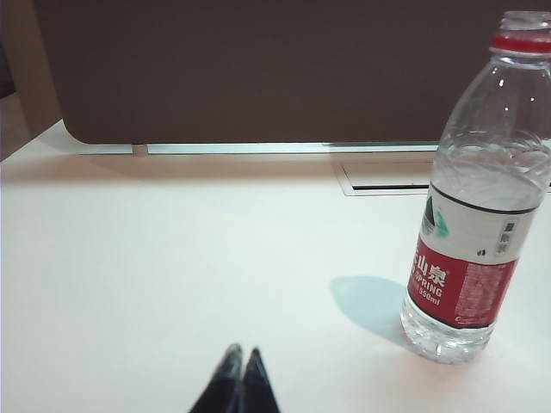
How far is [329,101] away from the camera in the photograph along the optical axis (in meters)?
0.597

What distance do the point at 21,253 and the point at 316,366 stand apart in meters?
0.318

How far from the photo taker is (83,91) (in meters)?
0.570

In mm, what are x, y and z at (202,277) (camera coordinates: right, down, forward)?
(-75, 66, 366)

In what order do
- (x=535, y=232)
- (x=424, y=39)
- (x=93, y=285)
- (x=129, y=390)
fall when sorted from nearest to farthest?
(x=129, y=390)
(x=93, y=285)
(x=535, y=232)
(x=424, y=39)

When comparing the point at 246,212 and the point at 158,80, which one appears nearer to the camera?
the point at 246,212

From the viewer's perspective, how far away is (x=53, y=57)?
0.541 m

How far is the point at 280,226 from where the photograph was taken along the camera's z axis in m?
0.446

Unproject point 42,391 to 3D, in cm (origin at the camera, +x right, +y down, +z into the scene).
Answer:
(-16.0, 12.3, 26.0)

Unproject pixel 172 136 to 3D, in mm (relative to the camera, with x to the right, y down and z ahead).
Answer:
(-173, -112, 616)

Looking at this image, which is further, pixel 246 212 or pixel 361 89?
pixel 361 89

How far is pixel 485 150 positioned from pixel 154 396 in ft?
0.831

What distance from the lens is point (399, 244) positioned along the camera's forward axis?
1.366 ft

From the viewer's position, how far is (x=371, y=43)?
55.2 centimetres

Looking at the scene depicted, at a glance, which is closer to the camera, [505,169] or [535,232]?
[505,169]

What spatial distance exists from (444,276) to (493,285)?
0.029 meters

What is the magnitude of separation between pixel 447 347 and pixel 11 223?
46.5cm

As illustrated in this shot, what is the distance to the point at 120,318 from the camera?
319mm

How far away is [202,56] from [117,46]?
115mm

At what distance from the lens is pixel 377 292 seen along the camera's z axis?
351mm

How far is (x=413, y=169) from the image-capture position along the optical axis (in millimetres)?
595

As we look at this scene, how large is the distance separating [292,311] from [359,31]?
15.99 inches

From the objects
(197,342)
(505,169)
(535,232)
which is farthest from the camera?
(535,232)
